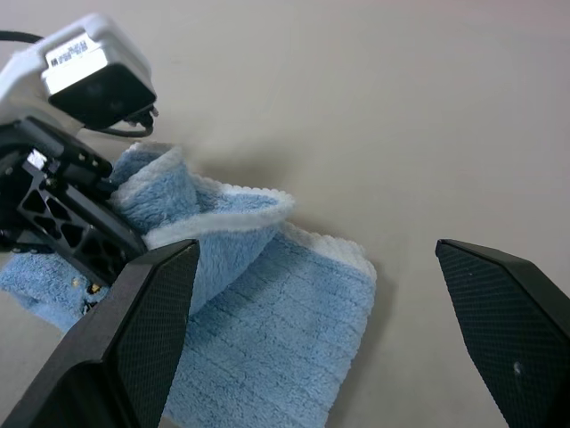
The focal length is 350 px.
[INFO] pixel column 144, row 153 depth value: 18.2 cm
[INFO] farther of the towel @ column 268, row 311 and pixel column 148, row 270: the towel @ column 268, row 311
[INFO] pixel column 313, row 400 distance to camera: 14.6 cm
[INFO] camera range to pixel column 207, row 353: 15.9 cm
